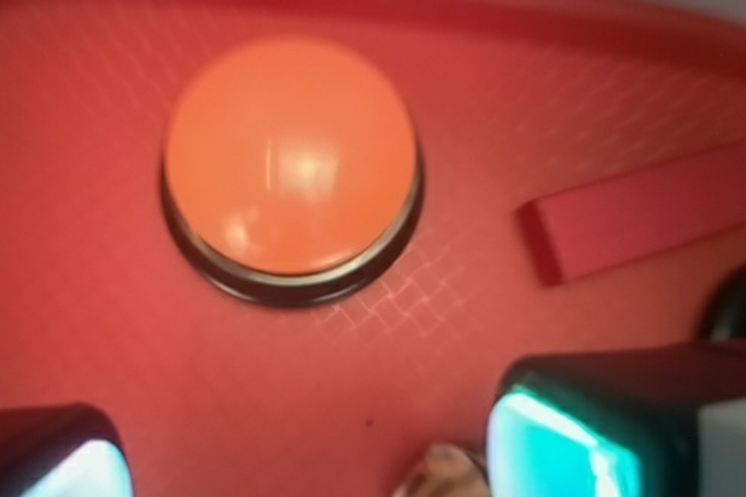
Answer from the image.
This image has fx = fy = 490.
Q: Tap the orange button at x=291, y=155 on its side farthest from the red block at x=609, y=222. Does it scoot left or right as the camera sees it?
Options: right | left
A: right
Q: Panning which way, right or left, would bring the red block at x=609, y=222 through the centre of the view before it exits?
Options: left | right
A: right
